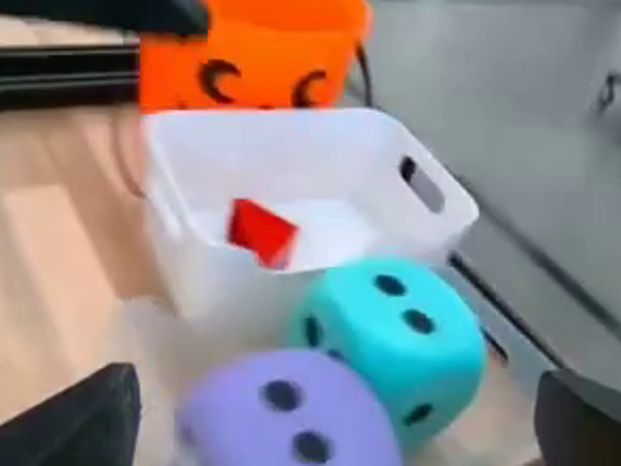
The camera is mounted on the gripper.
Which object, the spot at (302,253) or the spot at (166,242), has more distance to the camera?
spot at (302,253)

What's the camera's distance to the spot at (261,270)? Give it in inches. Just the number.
15.0

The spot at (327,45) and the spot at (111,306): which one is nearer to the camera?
spot at (111,306)

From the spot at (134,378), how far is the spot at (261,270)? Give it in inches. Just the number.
11.0

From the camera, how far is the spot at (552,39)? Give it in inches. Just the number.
155.0

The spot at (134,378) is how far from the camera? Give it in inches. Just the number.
4.0

